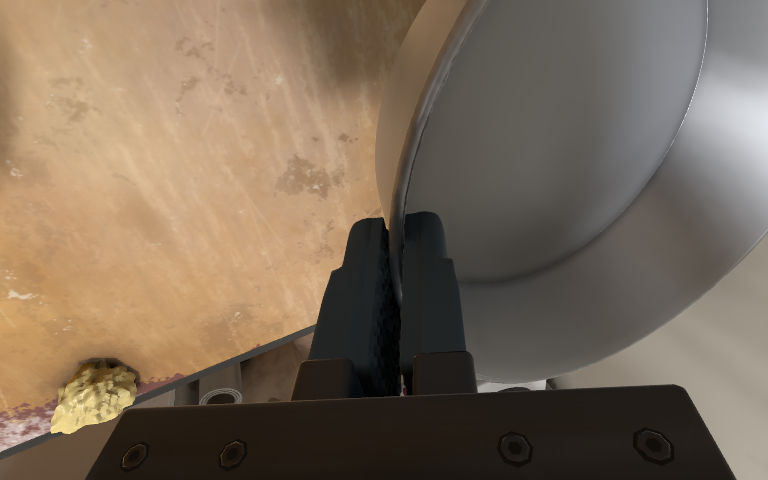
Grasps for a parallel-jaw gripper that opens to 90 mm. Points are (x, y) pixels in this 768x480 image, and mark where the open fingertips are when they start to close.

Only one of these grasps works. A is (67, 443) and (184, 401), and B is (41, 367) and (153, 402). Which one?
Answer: B

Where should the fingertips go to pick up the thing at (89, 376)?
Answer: [[41, 386], [152, 389]]

